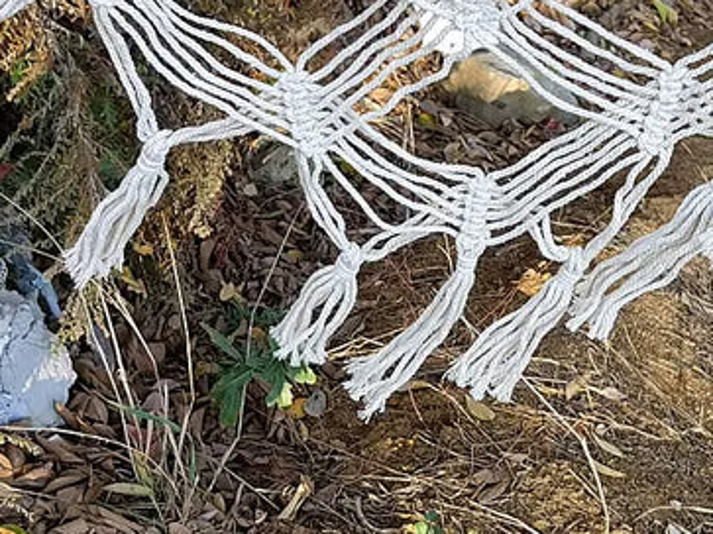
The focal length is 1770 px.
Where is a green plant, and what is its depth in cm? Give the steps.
Position in the image: (252, 372)
Endpoints: (217, 373), (315, 375)
Size in pixels = √((315 − 217)² + (375 − 373)²) = 98 px
Actual size ≈ 7.7 cm
Depth = focal length × actual size / size in pixels = 1770 × 7.7 / 98 = 139.1 cm
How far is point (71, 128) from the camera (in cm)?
132.1
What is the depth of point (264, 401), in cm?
143.9
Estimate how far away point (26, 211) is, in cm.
134.2
